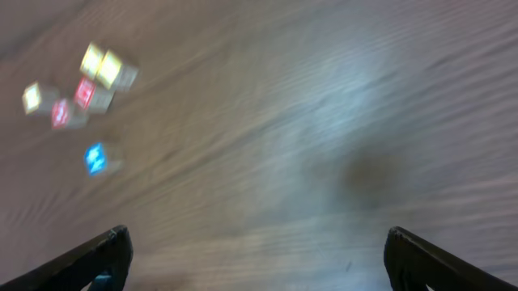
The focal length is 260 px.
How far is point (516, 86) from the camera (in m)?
0.218
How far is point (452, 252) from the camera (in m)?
0.238
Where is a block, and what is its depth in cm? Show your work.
Pixel: (40, 97)
Opposite edges: (35, 114), (44, 85)
Size in pixels = √((44 - 35)² + (114 - 85)²) = 30 px
Physical size ≈ 4.4 cm
Depth = focal length × physical size / size in pixels = 260 × 4.4 / 30 = 38.1 cm
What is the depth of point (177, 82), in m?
0.330
